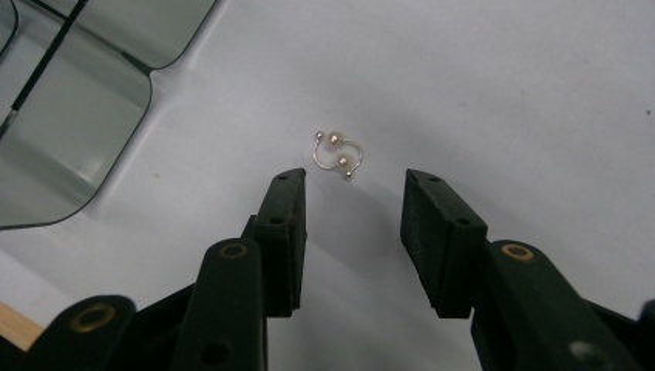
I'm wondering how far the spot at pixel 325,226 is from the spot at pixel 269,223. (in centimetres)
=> approximately 4.9 centimetres
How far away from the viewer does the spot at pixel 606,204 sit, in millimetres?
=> approximately 115 millimetres
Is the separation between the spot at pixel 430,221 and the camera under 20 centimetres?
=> yes
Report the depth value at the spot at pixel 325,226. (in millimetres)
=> approximately 119 millimetres
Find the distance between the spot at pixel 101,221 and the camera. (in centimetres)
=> approximately 12.2 centimetres
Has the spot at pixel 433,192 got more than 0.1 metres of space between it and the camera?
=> no
